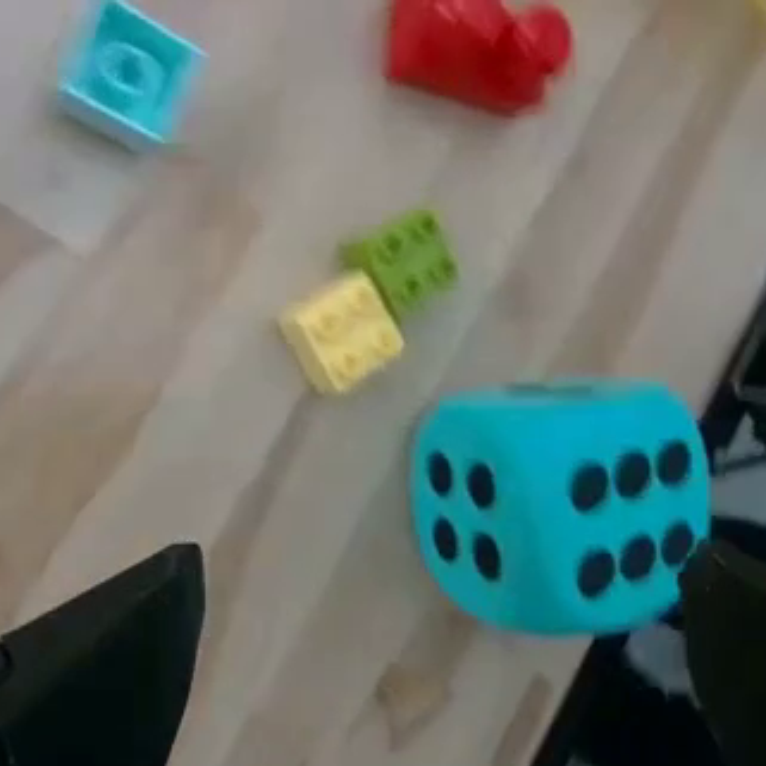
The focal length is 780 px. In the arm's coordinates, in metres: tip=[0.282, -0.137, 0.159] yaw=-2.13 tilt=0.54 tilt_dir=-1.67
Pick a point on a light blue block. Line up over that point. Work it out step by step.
Light blue block: pixel (530, 452)
Going straight down, the gripper lands at: (159, 441)
Gap right in the picture ≈ 0.098 m
Gap up in the picture ≈ -0.002 m
Picture right, in the arm's axes = (cos(yaw), sin(yaw)) = (cos(-2.13), sin(-2.13)) = (-0.531, -0.848)
Picture up, in the arm's axes = (-sin(yaw), cos(yaw)) = (0.848, -0.531)
Move = gap right × picture right + gap up × picture up = 0.098 × (-0.531, -0.848) + (-0.002) × (0.848, -0.531) = (-0.054, -0.082) m
New position = tip + move = (0.282, -0.137) + (-0.054, -0.082) = (0.228, -0.219) m
Length of the move = √((-0.054)² + (-0.082)²) = 0.098 m
Lined up to begin with (within 0.02 m)? 0.098 ≥ 0.02, so no
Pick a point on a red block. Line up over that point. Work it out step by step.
Red block: pixel (483, 56)
Going straight down, the gripper lands at: (159, 441)
Gap right in the picture ≈ 0.113 m
Gap up in the picture ≈ 0.133 m
Picture right, in the arm's axes = (cos(yaw), sin(yaw)) = (cos(-2.13), sin(-2.13)) = (-0.531, -0.848)
Picture up, in the arm's axes = (-sin(yaw), cos(yaw)) = (0.848, -0.531)
Move = gap right × picture right + gap up × picture up = 0.113 × (-0.531, -0.848) + 0.133 × (0.848, -0.531) = (0.053, -0.166) m
New position = tip + move = (0.282, -0.137) + (0.053, -0.166) = (0.335, -0.303) m
Length of the move = √(0.053² + (-0.166)²) = 0.174 m
Lined up to begin with (within 0.02 m)? 0.174 ≥ 0.02, so no
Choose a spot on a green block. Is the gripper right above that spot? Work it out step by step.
Green block: pixel (402, 254)
Going straight down, the gripper lands at: (159, 441)
Gap right in the picture ≈ 0.082 m
Gap up in the picture ≈ 0.063 m
Picture right, in the arm's axes = (cos(yaw), sin(yaw)) = (cos(-2.13), sin(-2.13)) = (-0.531, -0.848)
Picture up, in the arm's axes = (-sin(yaw), cos(yaw)) = (0.848, -0.531)
Move = gap right × picture right + gap up × picture up = 0.082 × (-0.531, -0.848) + 0.063 × (0.848, -0.531) = (0.010, -0.103) m
New position = tip + move = (0.282, -0.137) + (0.010, -0.103) = (0.292, -0.240) m
Length of the move = √(0.010² + (-0.103)²) = 0.103 m
Lined up (within 0.02 m)? 0.103 ≥ 0.02, so no
